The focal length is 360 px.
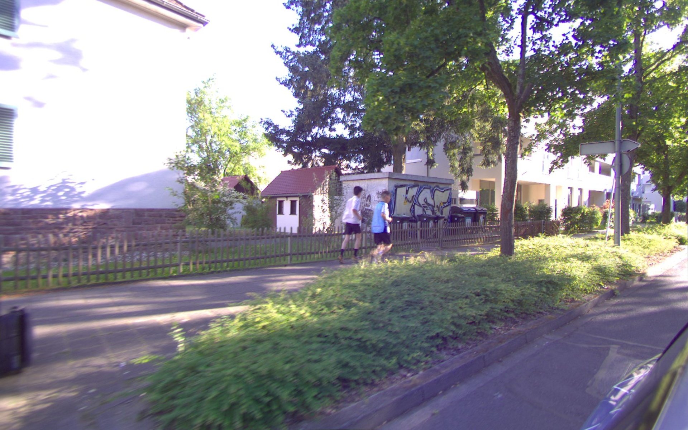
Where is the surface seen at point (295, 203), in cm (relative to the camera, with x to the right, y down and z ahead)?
(-239, -38, 1939)

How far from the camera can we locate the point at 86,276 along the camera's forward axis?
6364mm

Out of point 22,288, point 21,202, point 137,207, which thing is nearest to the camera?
point 22,288

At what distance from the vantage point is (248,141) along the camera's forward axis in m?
44.6

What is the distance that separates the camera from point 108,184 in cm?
934

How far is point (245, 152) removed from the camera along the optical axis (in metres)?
42.5

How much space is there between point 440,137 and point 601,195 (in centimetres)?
2868

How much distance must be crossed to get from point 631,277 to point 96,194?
41.8ft

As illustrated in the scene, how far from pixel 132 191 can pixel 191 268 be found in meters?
4.23

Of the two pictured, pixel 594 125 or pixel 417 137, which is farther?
pixel 417 137

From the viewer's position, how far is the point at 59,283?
19.8 feet

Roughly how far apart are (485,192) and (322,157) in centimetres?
1273

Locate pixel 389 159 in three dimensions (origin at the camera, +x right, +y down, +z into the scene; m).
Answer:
(3.48, -3.46, 24.85)

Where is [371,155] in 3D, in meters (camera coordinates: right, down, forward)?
(1.87, -3.09, 20.54)

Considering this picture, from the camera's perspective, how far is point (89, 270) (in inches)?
276

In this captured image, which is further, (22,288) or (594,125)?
(594,125)

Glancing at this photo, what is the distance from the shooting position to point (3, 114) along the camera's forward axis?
7.75 metres

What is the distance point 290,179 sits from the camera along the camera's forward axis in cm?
2011

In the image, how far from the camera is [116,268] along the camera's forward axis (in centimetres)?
749

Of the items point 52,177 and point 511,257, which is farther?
point 52,177

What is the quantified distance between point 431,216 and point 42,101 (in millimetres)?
13513

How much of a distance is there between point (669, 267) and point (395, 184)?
29.5ft

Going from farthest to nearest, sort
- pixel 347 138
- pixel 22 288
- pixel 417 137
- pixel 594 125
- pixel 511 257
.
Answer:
pixel 347 138
pixel 417 137
pixel 594 125
pixel 511 257
pixel 22 288
